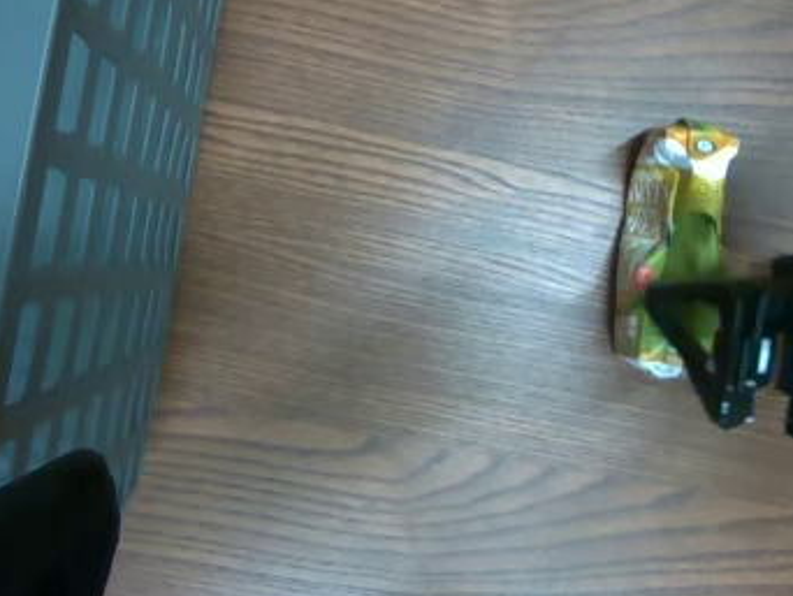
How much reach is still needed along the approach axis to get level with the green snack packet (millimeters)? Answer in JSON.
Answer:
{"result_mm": 277}
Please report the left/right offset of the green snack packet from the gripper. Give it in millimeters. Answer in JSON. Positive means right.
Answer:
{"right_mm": 87}
